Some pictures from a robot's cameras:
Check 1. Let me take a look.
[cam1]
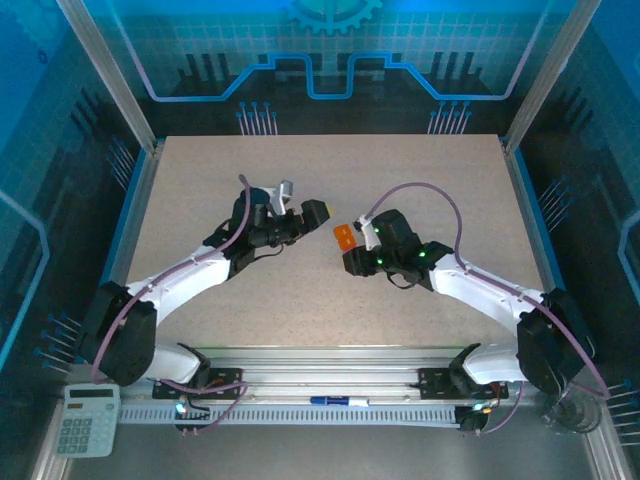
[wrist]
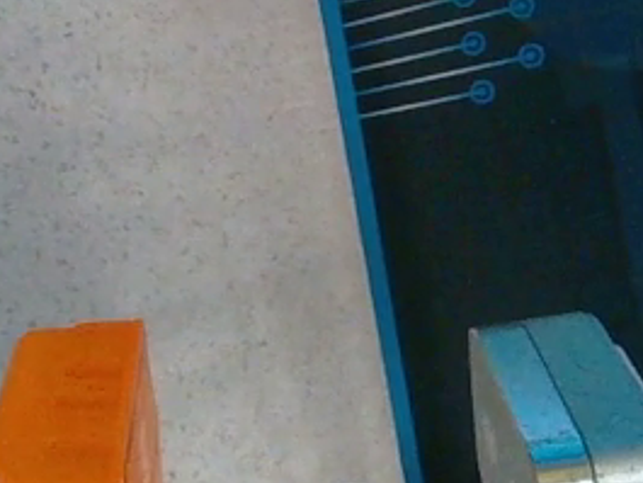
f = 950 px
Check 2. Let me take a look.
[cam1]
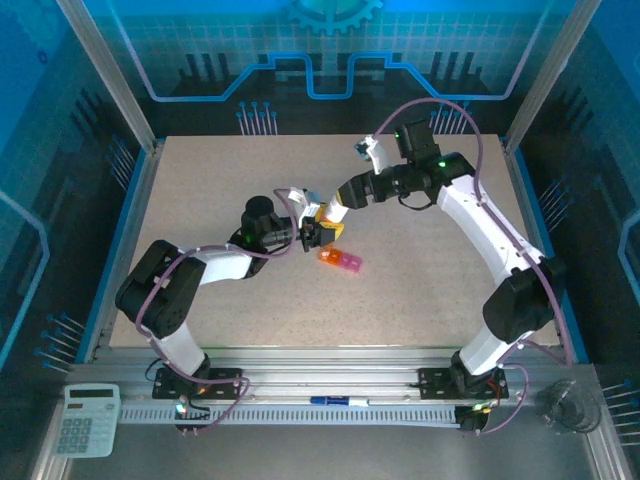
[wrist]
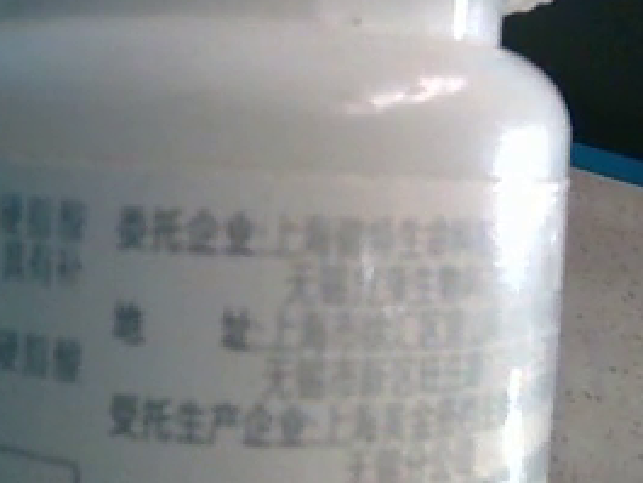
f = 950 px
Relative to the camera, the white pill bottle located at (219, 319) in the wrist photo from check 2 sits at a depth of 1.8 inches.
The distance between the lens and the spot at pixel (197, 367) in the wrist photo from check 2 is 1.8 inches.
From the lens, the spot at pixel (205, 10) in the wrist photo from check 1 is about 20.8 inches away.
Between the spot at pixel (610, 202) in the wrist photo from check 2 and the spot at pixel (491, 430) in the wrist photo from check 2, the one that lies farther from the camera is the spot at pixel (610, 202) in the wrist photo from check 2.
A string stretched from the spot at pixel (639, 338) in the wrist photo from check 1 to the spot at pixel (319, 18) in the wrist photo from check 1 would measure 12.5 inches.
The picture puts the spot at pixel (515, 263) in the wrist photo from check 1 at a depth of 28.4 inches.
